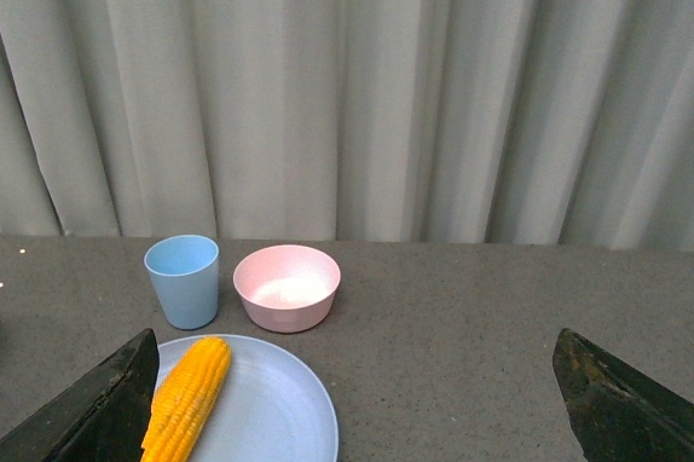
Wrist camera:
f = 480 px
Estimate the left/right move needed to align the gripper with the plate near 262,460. Best guess: 4.5 centimetres to the left.
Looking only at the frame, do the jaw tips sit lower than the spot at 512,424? No.
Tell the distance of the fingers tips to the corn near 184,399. Close to 32.6 centimetres.
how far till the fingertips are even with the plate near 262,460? The plate near 262,460: 16.7 centimetres.
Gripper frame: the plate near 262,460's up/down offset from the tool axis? The plate near 262,460 is 28.2 centimetres down.
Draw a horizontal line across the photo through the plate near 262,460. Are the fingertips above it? Yes.
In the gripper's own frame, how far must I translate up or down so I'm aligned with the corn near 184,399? You'd move 24.0 centimetres down.
